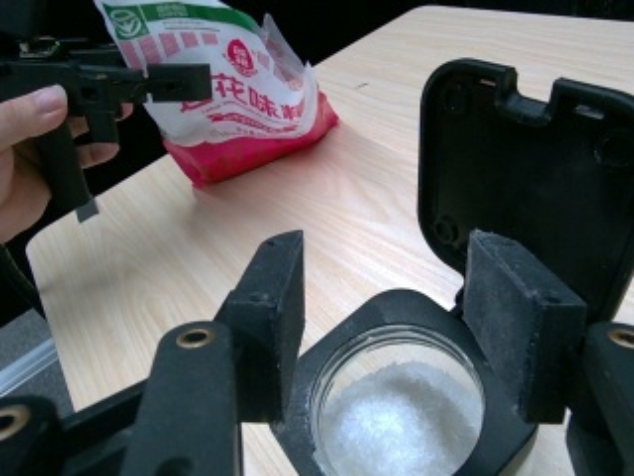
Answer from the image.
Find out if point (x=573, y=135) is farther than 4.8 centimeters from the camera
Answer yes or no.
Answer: Yes.
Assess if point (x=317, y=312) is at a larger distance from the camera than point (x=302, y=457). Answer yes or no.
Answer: Yes.
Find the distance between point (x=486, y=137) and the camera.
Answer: About 12.2 centimeters.
